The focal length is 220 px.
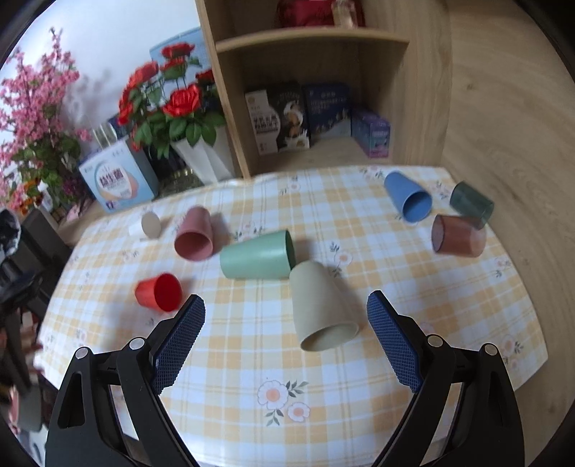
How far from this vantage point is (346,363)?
239mm

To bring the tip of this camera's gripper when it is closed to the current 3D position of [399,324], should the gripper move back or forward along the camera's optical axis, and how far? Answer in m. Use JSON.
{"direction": "back", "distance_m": 0.051}

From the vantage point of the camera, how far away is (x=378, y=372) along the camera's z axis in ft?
0.726

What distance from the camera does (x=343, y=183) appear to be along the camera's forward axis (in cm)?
49.5

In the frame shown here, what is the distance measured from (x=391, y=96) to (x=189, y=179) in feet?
2.264

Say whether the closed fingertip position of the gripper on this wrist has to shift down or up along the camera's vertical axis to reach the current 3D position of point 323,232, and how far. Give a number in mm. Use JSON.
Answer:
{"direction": "up", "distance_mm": 48}

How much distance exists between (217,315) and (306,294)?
5.88 inches

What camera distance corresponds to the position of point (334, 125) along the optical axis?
70.3 cm

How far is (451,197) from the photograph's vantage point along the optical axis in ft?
1.212

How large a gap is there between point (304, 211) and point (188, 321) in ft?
1.233

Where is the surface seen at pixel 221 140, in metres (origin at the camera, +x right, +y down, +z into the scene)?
(-0.151, -0.236, 0.482)

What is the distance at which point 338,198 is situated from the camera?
1.503ft

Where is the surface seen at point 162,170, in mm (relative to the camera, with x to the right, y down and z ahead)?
(-458, -257, 718)

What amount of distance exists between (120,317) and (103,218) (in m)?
0.502

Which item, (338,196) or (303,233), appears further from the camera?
(338,196)

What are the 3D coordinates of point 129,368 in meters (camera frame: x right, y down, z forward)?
(-0.053, 0.044, 0.052)

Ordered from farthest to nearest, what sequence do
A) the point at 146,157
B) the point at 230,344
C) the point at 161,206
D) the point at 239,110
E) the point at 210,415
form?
the point at 146,157, the point at 161,206, the point at 239,110, the point at 230,344, the point at 210,415

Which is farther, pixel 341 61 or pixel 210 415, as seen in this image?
pixel 341 61

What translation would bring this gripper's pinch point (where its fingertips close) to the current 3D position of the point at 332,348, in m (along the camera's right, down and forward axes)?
(0.061, 0.105, 0.127)

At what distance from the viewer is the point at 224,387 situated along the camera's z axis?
23.6 cm

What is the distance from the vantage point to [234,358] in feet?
0.867

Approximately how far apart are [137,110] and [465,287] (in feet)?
2.262

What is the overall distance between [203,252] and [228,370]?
22.6 centimetres

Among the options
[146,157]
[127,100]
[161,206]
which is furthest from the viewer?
[146,157]

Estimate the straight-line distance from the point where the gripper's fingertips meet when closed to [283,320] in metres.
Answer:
0.183

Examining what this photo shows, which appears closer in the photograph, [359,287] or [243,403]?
[243,403]

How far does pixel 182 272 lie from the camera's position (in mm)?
381
